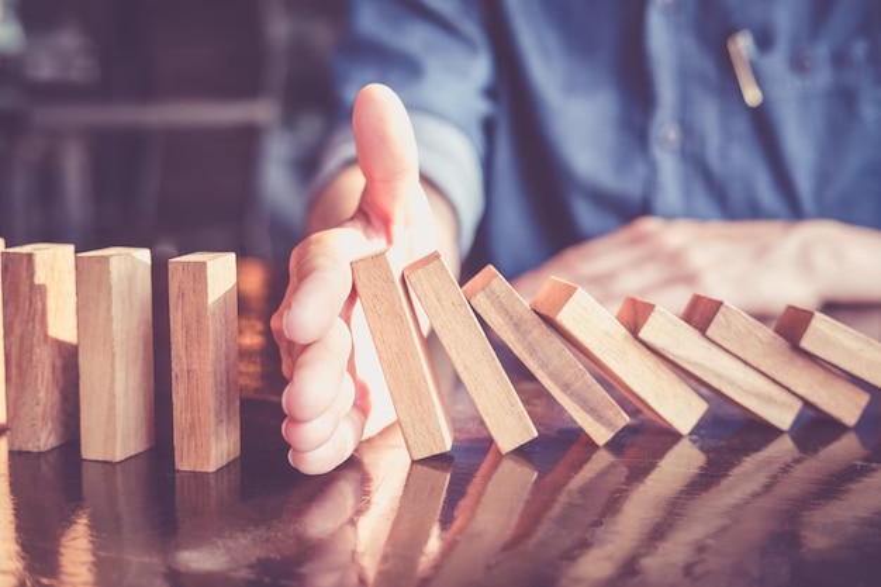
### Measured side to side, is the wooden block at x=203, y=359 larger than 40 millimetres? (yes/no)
No

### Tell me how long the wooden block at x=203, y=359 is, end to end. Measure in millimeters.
Approximately 70 millimetres

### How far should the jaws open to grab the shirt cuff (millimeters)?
Approximately 95 millimetres

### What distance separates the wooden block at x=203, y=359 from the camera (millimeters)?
Approximately 469 millimetres

